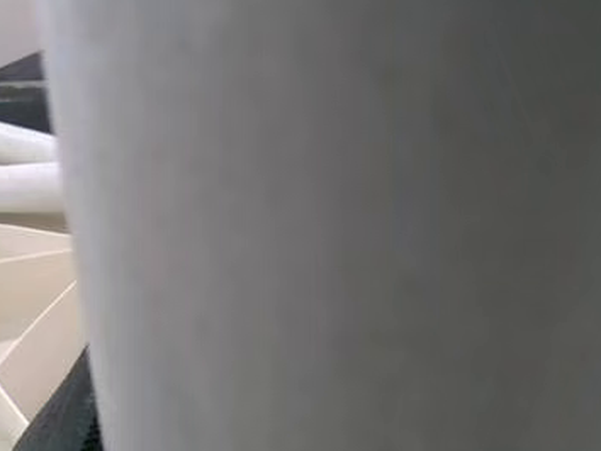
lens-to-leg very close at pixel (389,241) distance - 1.9 inches
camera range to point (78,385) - 2.7 inches
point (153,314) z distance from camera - 2.1 inches
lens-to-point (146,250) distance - 2.1 inches
